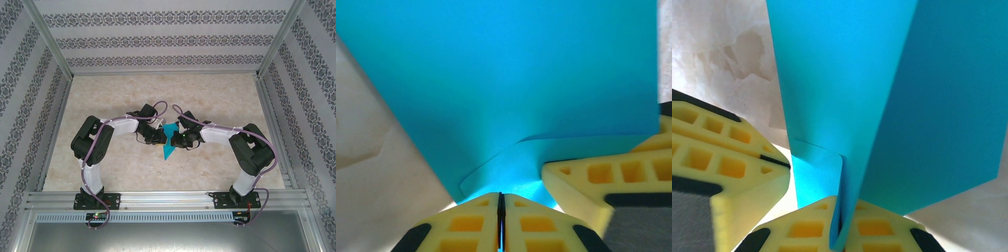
| the sheet at pixel (840,78) forward separation from fingertips along the gripper's axis | 2.0cm |
| lateral and vertical gripper move to the sheet at pixel (840,78) | 0.0cm to the left, 5.3cm up |
